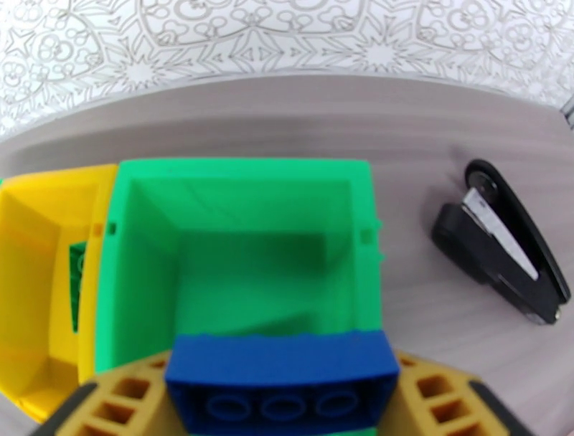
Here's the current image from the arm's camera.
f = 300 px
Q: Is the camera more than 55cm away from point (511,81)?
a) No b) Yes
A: a
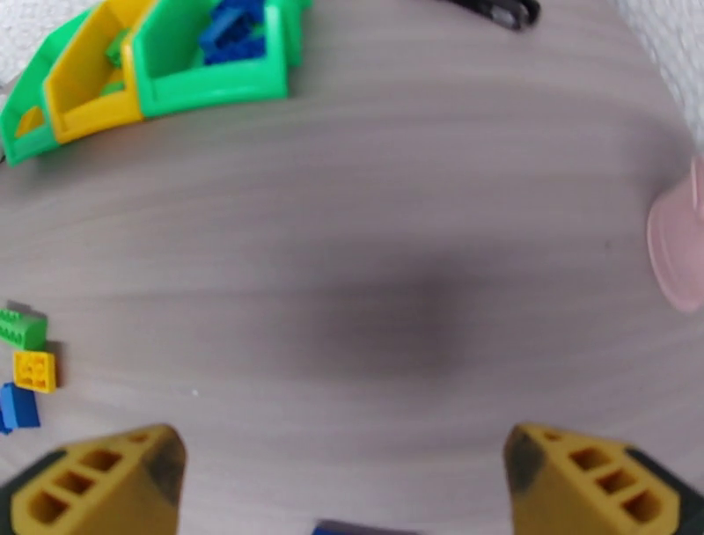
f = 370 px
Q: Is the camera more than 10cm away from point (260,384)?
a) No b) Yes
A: b
